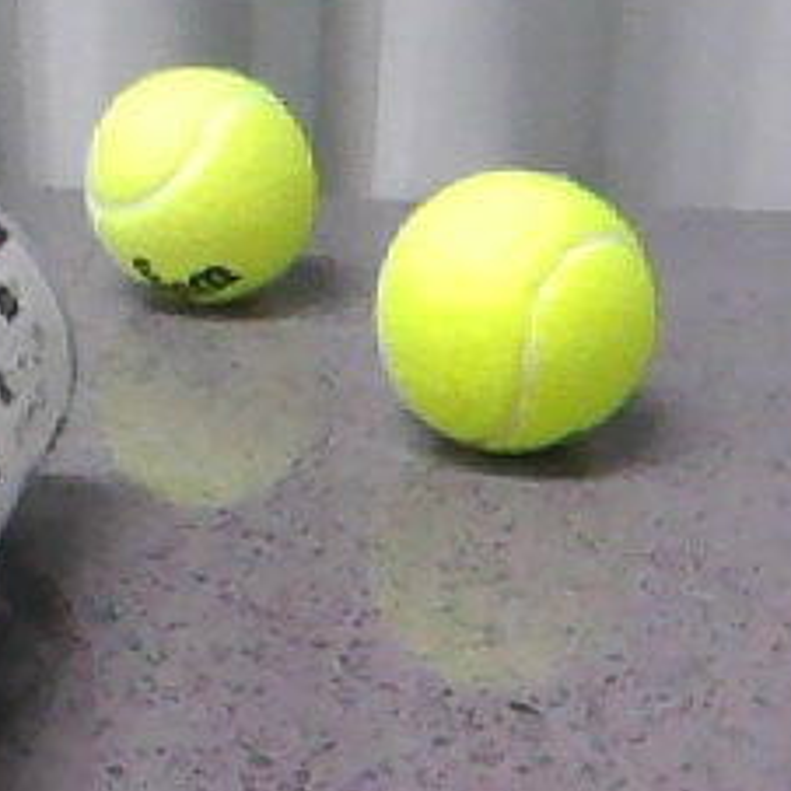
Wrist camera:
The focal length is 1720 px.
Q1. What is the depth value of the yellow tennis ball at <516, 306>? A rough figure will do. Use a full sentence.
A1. The range from the camera to the yellow tennis ball at <516, 306> is 39 cm.

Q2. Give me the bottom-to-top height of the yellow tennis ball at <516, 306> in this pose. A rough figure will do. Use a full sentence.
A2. The yellow tennis ball at <516, 306> rises 6 cm from the countertop.

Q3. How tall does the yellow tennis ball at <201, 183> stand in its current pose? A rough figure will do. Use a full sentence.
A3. The yellow tennis ball at <201, 183> stands 6 cm high.

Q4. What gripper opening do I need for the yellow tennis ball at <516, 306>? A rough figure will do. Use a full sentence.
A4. Measured across, the yellow tennis ball at <516, 306> comes to 7 cm.

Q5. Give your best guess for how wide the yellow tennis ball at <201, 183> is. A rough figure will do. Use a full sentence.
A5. To fit around the yellow tennis ball at <201, 183>, the fingers should spread 7 cm.

